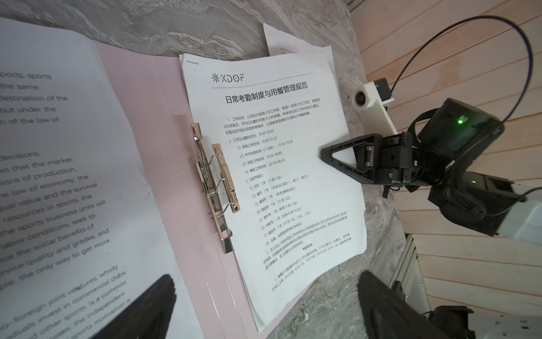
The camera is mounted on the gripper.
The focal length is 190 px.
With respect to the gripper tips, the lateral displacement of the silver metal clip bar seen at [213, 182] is 5 centimetres left.
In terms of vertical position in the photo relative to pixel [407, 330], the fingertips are further up.
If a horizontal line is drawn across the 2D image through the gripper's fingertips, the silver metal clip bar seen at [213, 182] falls above it.
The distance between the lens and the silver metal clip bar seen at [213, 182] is 20 centimetres.
